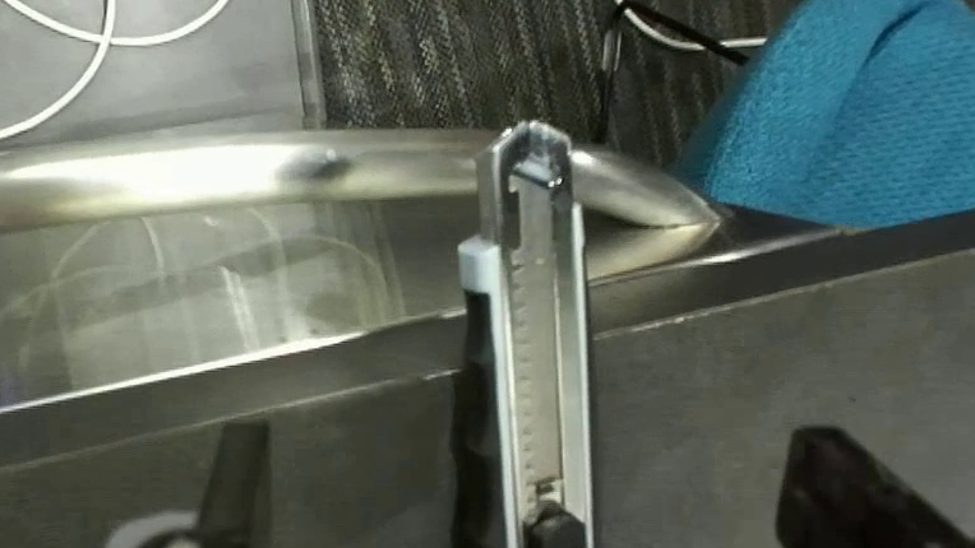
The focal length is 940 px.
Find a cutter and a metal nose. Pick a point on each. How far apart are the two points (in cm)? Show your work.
Cutter: at (535, 403), depth: about 24.1 cm
Metal nose: at (532, 172), depth: about 22.4 cm
Difference in the image plane: about 5.6 cm
Depth difference = 24.1 - 22.4 = 1.7 cm
Straight-line distance = sqrt(difference in the image plane^2 + depth difference^2) = sqrt(5.6^2 + 1.7^2) = 5.9 cm
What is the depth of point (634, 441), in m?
0.277
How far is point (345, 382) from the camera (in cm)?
24.4
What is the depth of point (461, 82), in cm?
115.2
